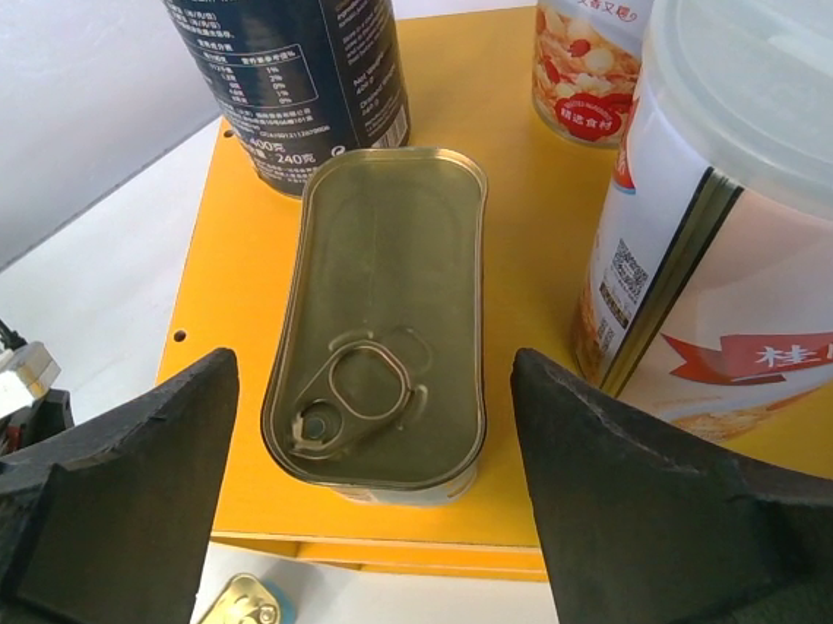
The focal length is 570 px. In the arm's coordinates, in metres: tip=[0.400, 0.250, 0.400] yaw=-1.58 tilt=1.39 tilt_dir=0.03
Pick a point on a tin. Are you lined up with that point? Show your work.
Tin: pixel (371, 404)
Spot straight below the gripper: (374, 359)
Error right in the image ≈ -0.001 m
Error up in the image ≈ -0.012 m
Image right, in the arm's axes = (cos(yaw), sin(yaw)) = (cos(-1.58), sin(-1.58)) = (-0.009, -1.000)
Image up, in the arm's axes = (-sin(yaw), cos(yaw)) = (1.000, -0.009)
Move = error right · image right + error up · image up = -0.001 · (-0.009, -1.000) + (-0.012) · (1.000, -0.009) = (-0.012, 0.001) m
Target = tip + move = (0.400, 0.250) + (-0.012, 0.001) = (0.388, 0.251) m
Length of the move = √((-0.012)² + 0.001²) = 0.012 m
Lined up (within 0.02 m)? 0.012 < 0.02, so yes
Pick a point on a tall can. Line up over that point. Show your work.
Tall can: pixel (287, 28)
Spot straight below the gripper: (374, 359)
Error right in the image ≈ -0.020 m
Error up in the image ≈ 0.090 m
Image right, in the arm's axes = (cos(yaw), sin(yaw)) = (cos(-1.58), sin(-1.58)) = (-0.009, -1.000)
Image up, in the arm's axes = (-sin(yaw), cos(yaw)) = (1.000, -0.009)
Move = error right · image right + error up · image up = -0.020 · (-0.009, -1.000) + 0.090 · (1.000, -0.009) = (0.090, 0.019) m
Target = tip + move = (0.400, 0.250) + (0.090, 0.019) = (0.490, 0.269) m
Length of the move = √(0.090² + 0.019²) = 0.092 m
Lined up to begin with (within 0.02 m)? 0.092 ≥ 0.02, so no
